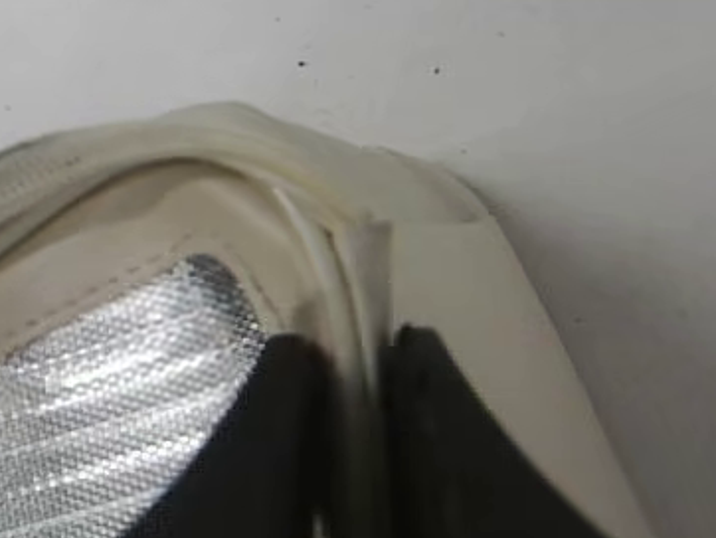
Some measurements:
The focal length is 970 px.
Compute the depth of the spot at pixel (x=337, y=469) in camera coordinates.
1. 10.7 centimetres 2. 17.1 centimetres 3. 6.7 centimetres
1.

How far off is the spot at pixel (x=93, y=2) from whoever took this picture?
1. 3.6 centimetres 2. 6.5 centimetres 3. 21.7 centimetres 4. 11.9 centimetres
3.

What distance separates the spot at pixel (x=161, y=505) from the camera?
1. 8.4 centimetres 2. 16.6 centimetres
1.

